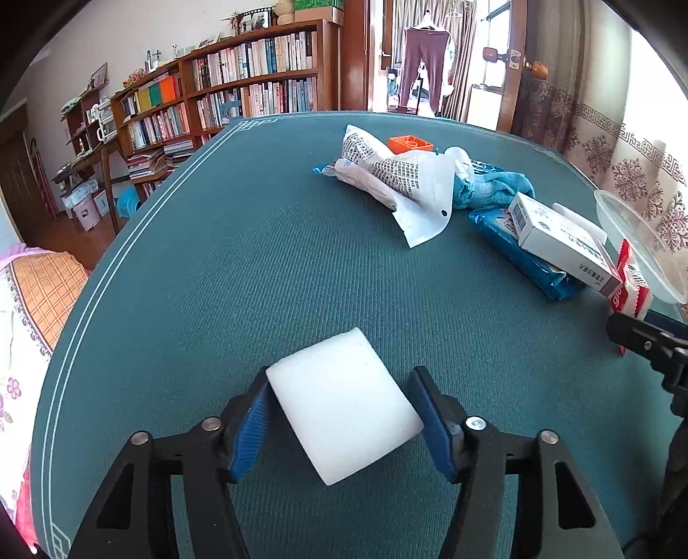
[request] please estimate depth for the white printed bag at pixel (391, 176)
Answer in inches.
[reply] Approx. 7.1 inches
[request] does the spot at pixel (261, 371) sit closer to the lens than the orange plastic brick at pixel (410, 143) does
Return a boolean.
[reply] True
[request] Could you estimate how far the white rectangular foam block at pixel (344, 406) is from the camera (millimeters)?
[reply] Approx. 95 millimeters
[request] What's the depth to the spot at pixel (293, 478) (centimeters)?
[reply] Approx. 9.6 centimeters
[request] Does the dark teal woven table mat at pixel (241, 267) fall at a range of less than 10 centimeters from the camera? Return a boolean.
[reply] False
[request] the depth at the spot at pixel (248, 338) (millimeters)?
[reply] Approx. 137 millimeters
